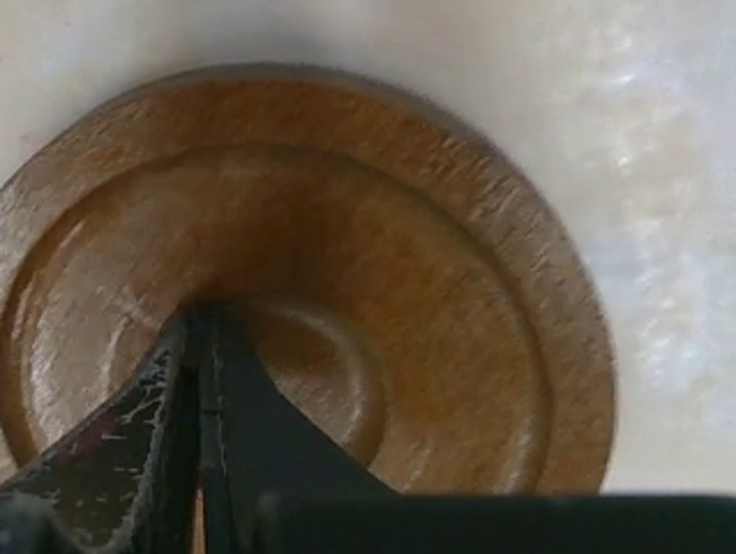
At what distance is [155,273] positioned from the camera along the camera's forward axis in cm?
14.5

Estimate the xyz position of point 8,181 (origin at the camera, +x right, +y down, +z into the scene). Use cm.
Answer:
(-6.0, -1.6, 14.3)

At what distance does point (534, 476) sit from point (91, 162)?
9.0 centimetres

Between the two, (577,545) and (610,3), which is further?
(610,3)

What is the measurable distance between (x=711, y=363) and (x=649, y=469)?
2.2cm

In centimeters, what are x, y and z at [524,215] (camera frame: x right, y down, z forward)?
(2.3, -1.0, 14.2)

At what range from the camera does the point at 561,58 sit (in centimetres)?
13.7

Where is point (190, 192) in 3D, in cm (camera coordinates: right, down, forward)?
(-2.8, -1.3, 14.0)

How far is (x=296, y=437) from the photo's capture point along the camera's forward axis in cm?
9.5

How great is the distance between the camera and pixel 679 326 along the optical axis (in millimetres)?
154

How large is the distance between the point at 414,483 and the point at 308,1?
8.3 centimetres

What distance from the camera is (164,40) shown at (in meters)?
0.14

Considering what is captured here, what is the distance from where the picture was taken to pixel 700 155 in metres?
0.14

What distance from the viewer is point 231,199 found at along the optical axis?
141 mm

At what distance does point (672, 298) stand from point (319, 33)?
0.07 m

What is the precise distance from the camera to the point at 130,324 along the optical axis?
149mm

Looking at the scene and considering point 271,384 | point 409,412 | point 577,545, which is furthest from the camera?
point 409,412

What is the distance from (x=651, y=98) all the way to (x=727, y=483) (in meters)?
0.07

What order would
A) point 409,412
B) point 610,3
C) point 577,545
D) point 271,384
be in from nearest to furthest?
point 577,545
point 271,384
point 610,3
point 409,412

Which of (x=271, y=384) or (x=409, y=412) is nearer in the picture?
(x=271, y=384)

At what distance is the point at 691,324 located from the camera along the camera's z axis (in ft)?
0.50
